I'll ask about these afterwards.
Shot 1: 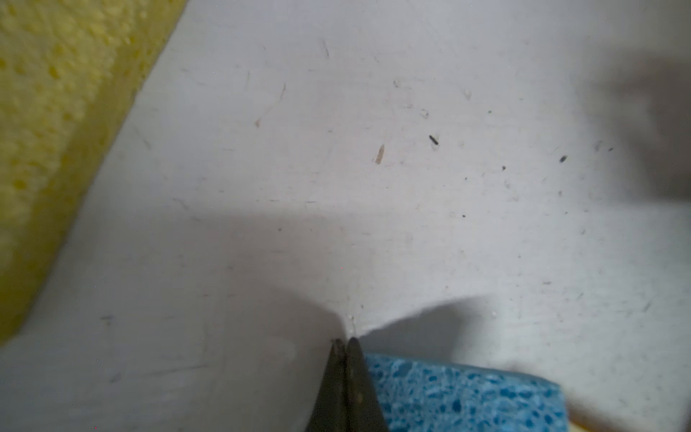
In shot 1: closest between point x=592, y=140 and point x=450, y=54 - Point x=450, y=54.
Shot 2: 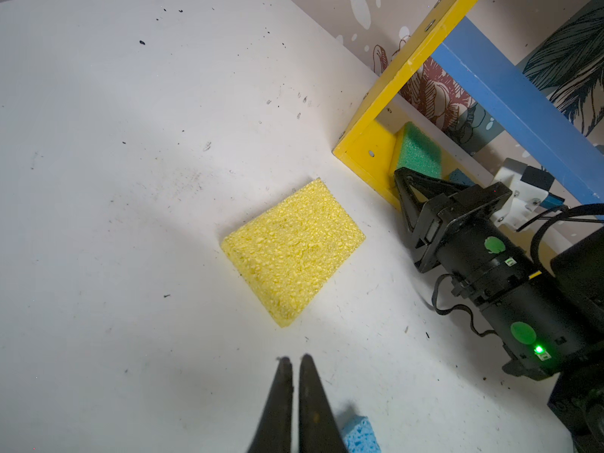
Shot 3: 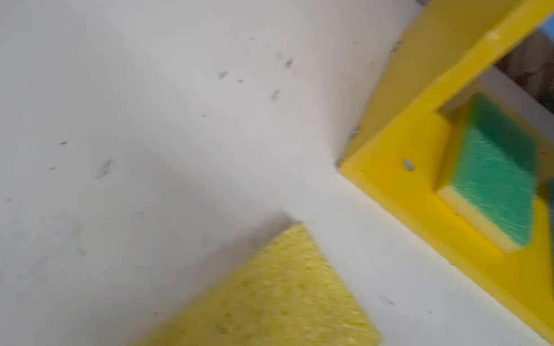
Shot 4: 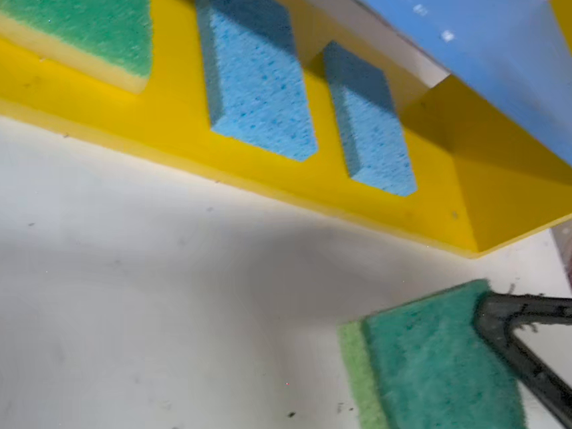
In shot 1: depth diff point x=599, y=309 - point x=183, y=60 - 0.044 metres.
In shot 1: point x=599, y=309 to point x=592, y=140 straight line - 0.088 metres.
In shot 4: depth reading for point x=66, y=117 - 0.221 metres.
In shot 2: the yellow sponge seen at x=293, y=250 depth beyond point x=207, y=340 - 0.043 metres.
